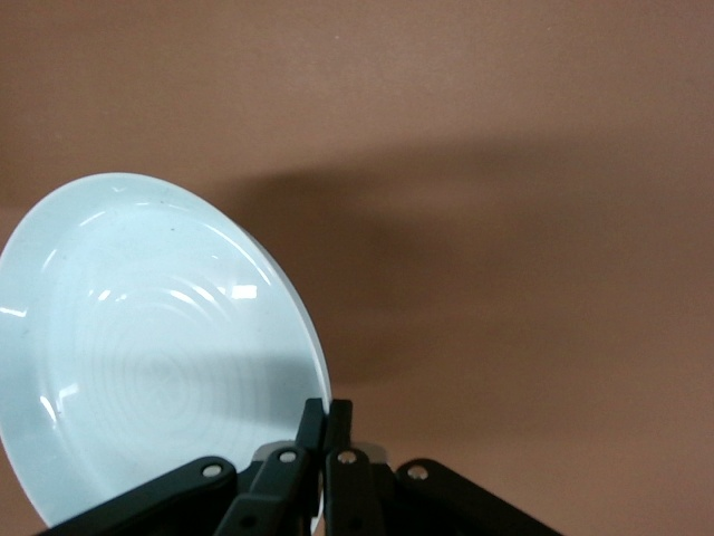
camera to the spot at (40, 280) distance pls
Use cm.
19 centimeters
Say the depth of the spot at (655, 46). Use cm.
29 centimeters
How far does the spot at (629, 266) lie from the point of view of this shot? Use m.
0.35 meters
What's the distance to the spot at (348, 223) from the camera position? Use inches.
14 inches
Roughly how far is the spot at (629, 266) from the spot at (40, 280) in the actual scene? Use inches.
16 inches
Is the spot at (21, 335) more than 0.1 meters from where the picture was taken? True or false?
true
